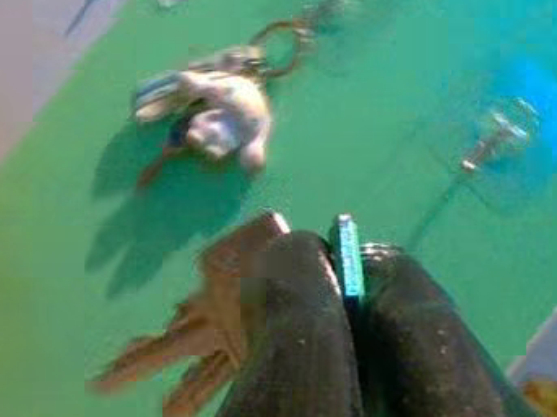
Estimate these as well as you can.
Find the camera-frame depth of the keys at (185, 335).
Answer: approx. 13.1 centimeters
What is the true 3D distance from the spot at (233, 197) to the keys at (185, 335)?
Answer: approx. 18.0 centimeters
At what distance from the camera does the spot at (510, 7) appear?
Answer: approx. 27.6 centimeters
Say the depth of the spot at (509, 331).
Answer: approx. 25.9 centimeters
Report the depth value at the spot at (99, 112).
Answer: approx. 34.2 centimeters
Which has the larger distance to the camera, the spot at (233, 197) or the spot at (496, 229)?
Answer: the spot at (233, 197)
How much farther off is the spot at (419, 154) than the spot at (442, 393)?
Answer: approx. 21.8 centimeters
